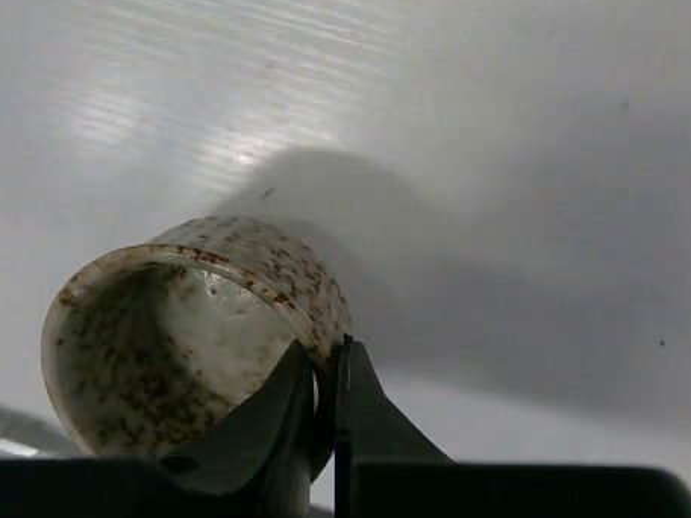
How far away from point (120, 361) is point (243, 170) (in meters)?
0.064

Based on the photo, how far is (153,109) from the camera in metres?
0.175

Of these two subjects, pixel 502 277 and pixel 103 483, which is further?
pixel 502 277

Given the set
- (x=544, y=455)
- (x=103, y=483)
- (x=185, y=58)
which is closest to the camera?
(x=103, y=483)

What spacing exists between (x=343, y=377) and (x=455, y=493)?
0.084 m

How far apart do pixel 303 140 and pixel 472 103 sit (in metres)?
0.047

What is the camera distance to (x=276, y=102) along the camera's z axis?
168 millimetres

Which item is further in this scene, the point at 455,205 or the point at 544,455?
the point at 544,455

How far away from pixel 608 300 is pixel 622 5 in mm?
78

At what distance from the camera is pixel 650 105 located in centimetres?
15.1

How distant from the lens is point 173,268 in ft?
0.534

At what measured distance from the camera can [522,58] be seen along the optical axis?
15.3cm

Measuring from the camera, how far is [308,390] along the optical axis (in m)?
0.111

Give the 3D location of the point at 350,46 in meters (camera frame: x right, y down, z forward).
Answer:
(0.001, -0.056, 0.160)

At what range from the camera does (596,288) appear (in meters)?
0.169

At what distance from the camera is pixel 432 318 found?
18.2cm

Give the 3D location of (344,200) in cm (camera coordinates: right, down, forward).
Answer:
(0.0, -1.7, 17.4)

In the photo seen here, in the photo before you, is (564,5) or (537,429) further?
(537,429)

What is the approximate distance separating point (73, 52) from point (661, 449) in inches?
8.44

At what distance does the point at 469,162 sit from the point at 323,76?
0.151 ft

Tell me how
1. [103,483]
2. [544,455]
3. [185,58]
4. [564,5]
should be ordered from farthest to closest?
1. [544,455]
2. [185,58]
3. [564,5]
4. [103,483]

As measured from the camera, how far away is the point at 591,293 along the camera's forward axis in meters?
0.170

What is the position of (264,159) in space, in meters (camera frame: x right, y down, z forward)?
(-0.024, -0.029, 0.175)
